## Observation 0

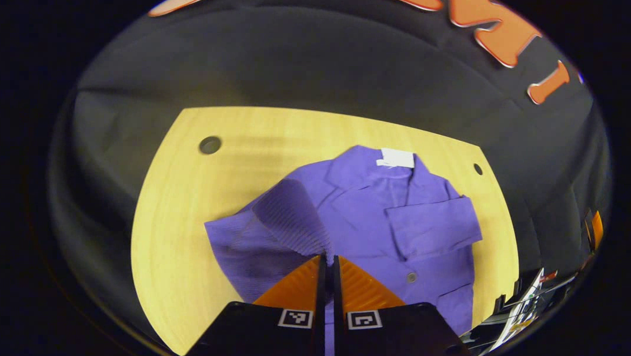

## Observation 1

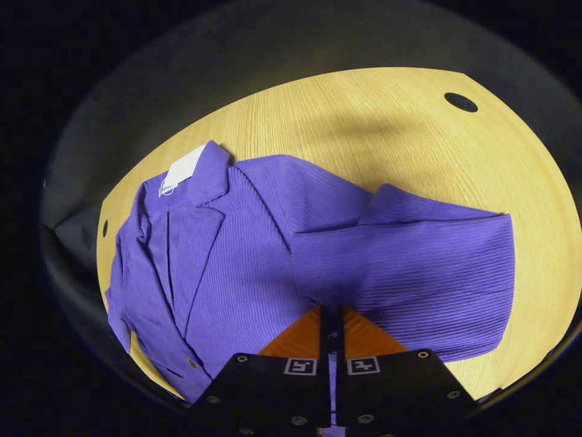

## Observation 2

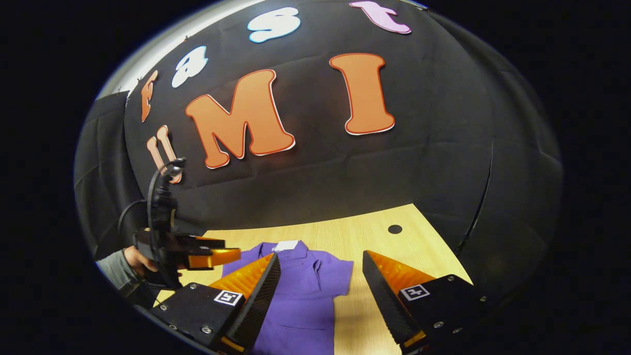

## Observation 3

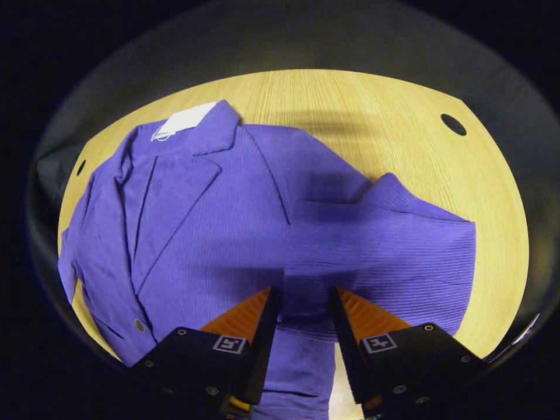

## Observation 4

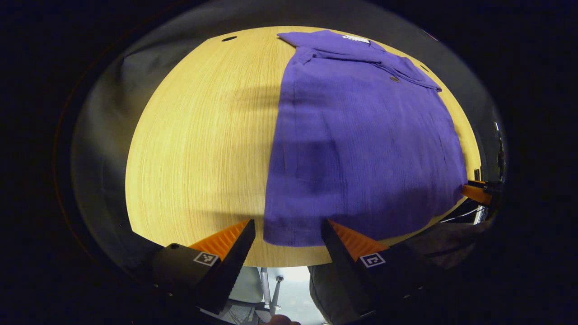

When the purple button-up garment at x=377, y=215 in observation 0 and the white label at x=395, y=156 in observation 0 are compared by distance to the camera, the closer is the purple button-up garment.
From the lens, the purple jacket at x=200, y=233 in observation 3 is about 15.2 cm away.
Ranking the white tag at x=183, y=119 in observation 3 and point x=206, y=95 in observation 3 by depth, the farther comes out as point x=206, y=95 in observation 3.
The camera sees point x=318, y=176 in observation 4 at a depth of 15.1 cm.
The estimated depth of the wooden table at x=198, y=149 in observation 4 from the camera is 16.8 cm.
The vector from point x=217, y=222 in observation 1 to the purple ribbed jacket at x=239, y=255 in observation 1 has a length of 4.8 cm.
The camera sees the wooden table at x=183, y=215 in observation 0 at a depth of 29.8 cm.
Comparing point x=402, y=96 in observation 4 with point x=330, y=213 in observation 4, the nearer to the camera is point x=330, y=213 in observation 4.
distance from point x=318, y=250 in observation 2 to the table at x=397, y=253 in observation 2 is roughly 26.9 cm
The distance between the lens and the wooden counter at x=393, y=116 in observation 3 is 18.8 cm.
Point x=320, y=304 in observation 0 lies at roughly 7.5 cm from the camera.
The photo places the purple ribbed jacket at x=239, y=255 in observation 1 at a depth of 17.0 cm.
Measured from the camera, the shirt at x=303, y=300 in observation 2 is 31.5 cm away.
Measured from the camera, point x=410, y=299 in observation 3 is 10.7 cm away.
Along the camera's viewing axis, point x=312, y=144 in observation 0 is 44.5 cm out.
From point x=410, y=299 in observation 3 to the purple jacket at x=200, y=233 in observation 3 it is 18.8 cm.
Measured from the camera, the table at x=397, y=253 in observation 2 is 42.3 cm away.
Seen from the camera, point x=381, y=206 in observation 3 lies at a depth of 13.8 cm.
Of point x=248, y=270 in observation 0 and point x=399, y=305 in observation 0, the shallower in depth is point x=399, y=305 in observation 0.
